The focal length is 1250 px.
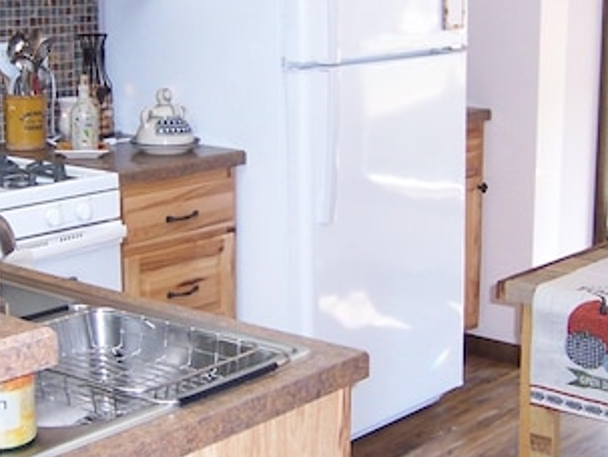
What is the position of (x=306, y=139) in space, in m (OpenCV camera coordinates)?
(0.00, -0.25, 3.48)

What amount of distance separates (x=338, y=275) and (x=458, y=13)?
0.93m

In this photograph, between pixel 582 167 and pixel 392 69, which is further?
pixel 582 167

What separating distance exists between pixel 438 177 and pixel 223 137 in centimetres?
72

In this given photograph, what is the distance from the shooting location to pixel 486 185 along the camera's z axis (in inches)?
179

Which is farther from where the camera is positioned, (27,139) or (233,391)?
(27,139)

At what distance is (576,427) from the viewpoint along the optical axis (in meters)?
4.00

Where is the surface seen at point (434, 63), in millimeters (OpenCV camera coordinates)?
(397, -505, 3825)

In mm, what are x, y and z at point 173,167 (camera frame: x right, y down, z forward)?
(-362, -170, 3446)

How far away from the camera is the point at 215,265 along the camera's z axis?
3648mm

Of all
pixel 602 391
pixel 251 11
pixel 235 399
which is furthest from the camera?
pixel 251 11

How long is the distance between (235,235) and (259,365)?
6.67 feet

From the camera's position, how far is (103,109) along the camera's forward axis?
3867 mm

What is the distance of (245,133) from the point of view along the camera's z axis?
142 inches

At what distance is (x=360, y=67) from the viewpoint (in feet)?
11.6

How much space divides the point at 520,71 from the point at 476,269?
738 mm

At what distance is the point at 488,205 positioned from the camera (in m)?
4.55

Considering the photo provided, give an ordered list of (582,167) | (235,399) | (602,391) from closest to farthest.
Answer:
(235,399), (602,391), (582,167)

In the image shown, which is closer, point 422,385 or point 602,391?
point 602,391

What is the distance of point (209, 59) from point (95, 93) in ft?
1.49

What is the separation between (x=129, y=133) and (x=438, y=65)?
3.23ft

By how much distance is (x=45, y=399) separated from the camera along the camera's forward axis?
67.1 inches

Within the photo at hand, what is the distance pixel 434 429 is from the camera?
396 centimetres
